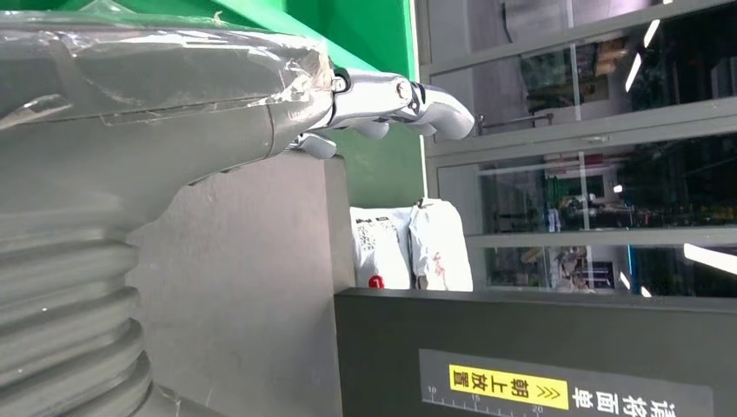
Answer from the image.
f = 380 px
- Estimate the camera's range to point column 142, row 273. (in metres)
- 0.213 m.
